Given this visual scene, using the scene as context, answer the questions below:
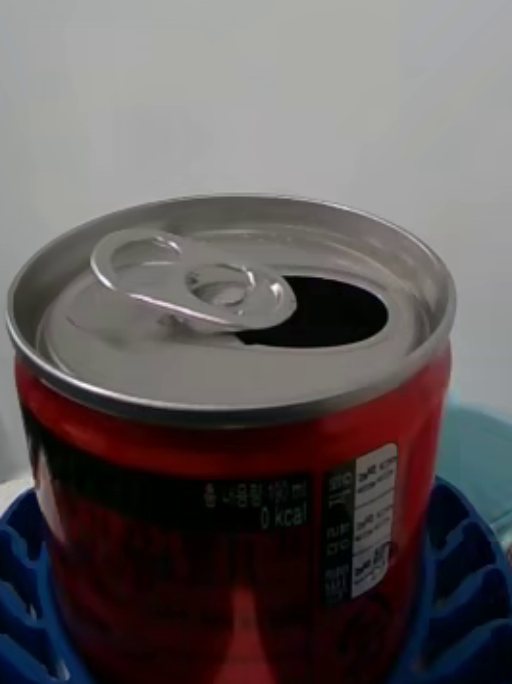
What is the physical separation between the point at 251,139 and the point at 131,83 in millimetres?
180

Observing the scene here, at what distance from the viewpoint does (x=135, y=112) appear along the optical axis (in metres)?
0.671

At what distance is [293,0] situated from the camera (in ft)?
1.515

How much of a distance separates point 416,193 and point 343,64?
0.303 ft

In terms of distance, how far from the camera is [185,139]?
0.618 meters

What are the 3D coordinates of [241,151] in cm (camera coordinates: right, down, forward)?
(-1.1, -14.4, 55.9)

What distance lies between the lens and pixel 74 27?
716 millimetres

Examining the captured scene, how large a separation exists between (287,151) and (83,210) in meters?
0.382

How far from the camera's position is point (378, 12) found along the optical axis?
0.411 meters

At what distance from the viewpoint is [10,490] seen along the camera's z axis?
2.939ft

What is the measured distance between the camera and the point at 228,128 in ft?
1.845

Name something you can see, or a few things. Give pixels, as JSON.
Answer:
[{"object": "can", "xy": [237, 467]}]

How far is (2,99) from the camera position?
0.914m

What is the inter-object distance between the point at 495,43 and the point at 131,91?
391 millimetres

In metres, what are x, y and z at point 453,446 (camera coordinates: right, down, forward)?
(0.112, 0.058, 0.447)
